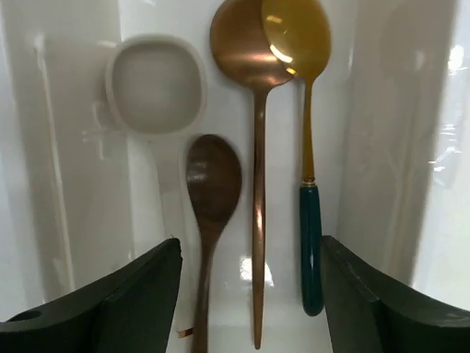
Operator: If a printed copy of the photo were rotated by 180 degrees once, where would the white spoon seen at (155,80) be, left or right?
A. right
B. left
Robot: A.
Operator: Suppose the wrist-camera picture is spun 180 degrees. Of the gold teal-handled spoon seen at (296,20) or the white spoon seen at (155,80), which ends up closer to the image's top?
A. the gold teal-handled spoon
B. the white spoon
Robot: B.
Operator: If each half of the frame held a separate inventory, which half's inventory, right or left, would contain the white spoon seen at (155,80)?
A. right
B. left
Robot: B.
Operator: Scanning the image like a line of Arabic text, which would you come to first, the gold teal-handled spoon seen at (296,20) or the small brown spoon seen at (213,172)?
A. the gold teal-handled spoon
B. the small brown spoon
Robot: A.
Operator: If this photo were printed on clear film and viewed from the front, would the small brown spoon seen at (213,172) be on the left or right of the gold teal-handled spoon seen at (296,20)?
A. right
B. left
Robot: B.
